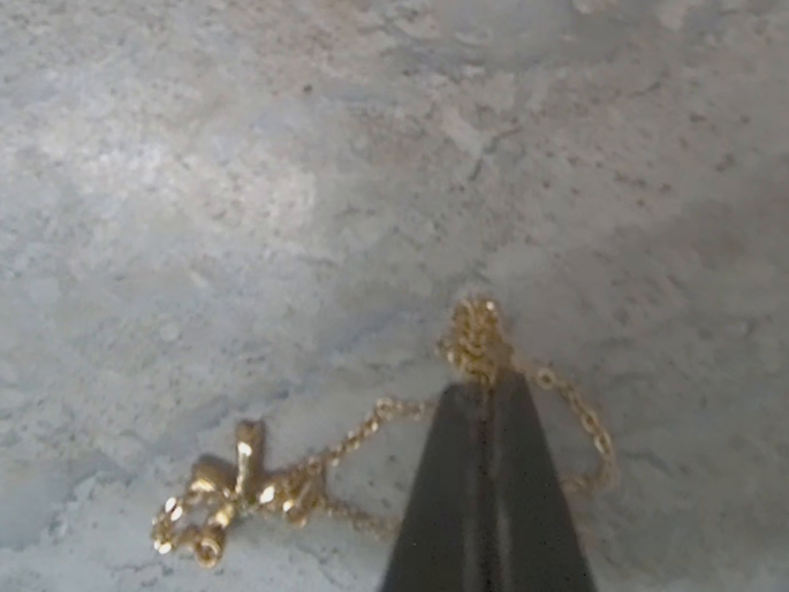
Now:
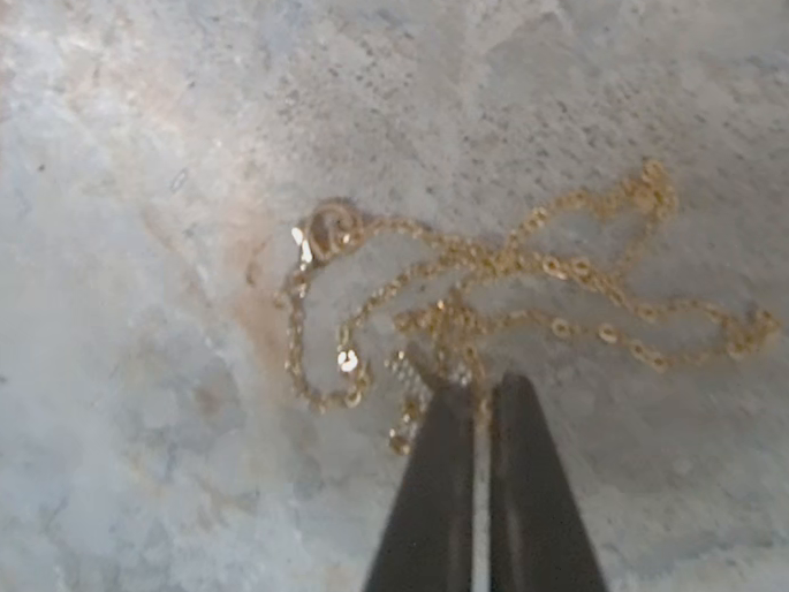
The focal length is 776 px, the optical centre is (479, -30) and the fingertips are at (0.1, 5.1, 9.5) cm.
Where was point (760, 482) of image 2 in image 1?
[252, 329]
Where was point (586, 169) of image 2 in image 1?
out of view
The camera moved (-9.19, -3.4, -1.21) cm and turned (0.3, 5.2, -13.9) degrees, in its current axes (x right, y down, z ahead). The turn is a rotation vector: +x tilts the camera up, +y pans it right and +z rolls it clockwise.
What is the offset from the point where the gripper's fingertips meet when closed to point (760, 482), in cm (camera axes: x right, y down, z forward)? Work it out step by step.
In image 1: (252, 329)
Lens distortion: small
Corrected for the turn = (252, 329) rotated by (-0.3, -5.2, 13.9) degrees = (89, 271)
Shift in x = 89 - 760 = -671 px
Pixels from centre = 89 - 479 = -390 px
Depth = (focal length · move right - pixels from centre · move ahead) / shift = (776 · (-9.19) - (-390) · (-1.21)) / (-671) = (-7131.44 - 471.9) / (-671) = -7603.34 / (-671) = 11.3 cm
Right of the camera ≈ 4.1 cm
Down from the camera ≈ 6.9 cm
From the fingertips = (right, down, depth) - fingertips = (4.1, 6.9, 11.3) - (0.1, 5.1, 9.5) = (4.0, 1.8, 1.8) cm
Is that point where the fingertips would close? no
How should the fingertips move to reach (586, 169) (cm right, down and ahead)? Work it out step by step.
In image 1: out of view, so can't triangulate
Depth ≈ 10.7 cm
Right of the camera = (x - centre x) · depth / focal length = (586 - 479) · 10.7 / 776 = 1.5 cm
Down from the camera = (y - centre y) · depth / focal length = (169 - (-30)) · 10.7 / 776 = 2.7 cm
From the fingertips = (right, down, depth) - fingertips = (1.5, 2.7, 10.7) - (0.1, 5.1, 9.5) = (1.4, -2.4, 1.2) cm
Is that point where the fingertips would close? no
